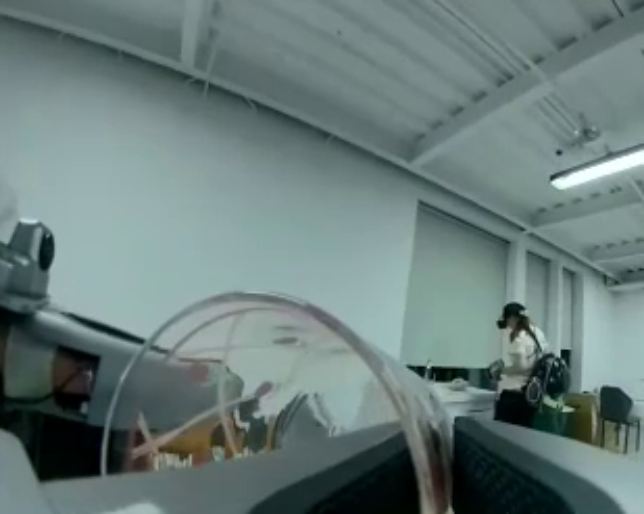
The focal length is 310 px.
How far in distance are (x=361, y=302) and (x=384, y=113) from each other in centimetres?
150.3

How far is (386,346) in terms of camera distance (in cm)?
245.2

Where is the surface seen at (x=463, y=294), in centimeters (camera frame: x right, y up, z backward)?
(143.0, -39.6, -299.1)

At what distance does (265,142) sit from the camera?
242.4cm

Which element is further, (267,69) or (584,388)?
(584,388)

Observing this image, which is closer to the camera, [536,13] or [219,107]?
[536,13]

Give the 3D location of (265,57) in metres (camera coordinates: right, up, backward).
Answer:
(-0.471, 1.371, -2.102)

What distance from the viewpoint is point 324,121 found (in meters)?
2.378

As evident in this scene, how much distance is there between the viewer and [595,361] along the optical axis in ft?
10.464

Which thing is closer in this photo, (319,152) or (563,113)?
(563,113)

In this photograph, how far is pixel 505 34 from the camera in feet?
4.326

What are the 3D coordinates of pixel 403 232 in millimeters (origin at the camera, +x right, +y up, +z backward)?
(700, 225, -2713)

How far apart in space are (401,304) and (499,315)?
145.7 centimetres

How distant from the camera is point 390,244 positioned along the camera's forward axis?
2640 mm

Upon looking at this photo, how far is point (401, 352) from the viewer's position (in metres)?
2.641

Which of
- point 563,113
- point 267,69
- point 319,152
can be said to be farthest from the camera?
point 319,152

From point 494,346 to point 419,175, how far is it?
2.063 meters

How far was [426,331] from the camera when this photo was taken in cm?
275.9

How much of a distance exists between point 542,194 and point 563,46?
6.059 feet

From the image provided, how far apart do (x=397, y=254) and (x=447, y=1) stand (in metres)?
1.909

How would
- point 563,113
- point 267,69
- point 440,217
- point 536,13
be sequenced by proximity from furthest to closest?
point 440,217 → point 267,69 → point 563,113 → point 536,13

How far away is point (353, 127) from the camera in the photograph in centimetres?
244.7

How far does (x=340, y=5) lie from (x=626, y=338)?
5.525 meters
